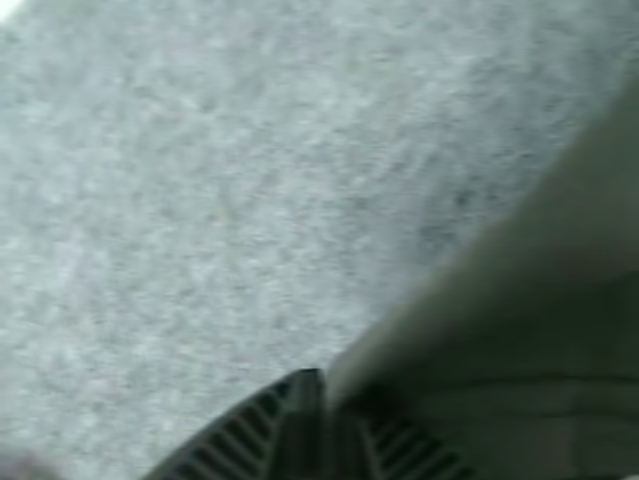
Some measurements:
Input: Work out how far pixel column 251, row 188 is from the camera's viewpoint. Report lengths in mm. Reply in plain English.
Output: Pixel column 251, row 188 sits about 243 mm away.
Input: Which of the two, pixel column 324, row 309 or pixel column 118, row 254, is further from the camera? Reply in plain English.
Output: Pixel column 118, row 254, it's more distant.
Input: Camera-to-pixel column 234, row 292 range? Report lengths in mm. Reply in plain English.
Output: The camera is 236 mm from pixel column 234, row 292.
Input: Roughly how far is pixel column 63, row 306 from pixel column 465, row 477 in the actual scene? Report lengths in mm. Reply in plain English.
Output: roughly 203 mm
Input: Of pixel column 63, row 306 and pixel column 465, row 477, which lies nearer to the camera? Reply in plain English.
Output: The nearer one is pixel column 465, row 477.
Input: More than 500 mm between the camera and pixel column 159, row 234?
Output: no
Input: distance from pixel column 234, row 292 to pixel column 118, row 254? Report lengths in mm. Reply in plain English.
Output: approx 52 mm
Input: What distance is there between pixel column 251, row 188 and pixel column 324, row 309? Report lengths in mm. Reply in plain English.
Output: Around 52 mm, point to point.
